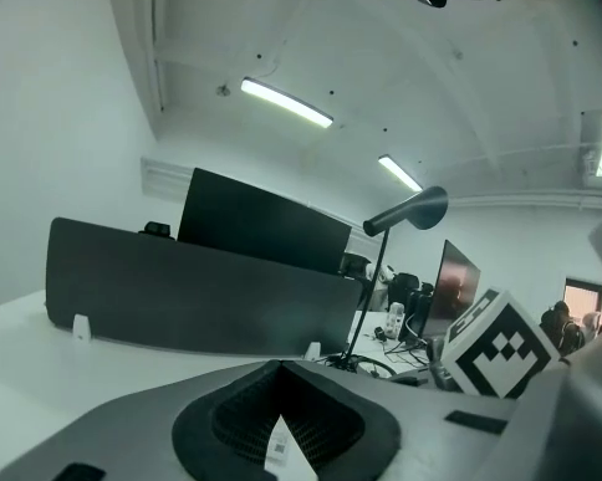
Work out how far the surface at (273, 108) is from the camera's viewpoint. Give it in metres.
2.89
Is the surface at (324, 175) farther from the camera than the surface at (393, 127)?
Yes
Please report the distance between the lens and the surface at (342, 348). Give it in metres.
0.54
From where this photo was taken, how far away is the surface at (171, 308), in metres?
0.32
The surface at (132, 225) — depth, in metres?
2.28
How far are the surface at (171, 308) and the surface at (132, 225) from each other, in metres?
3.08
I want to know how far the surface at (396, 287) is from the camera. Give it in metres.
2.16
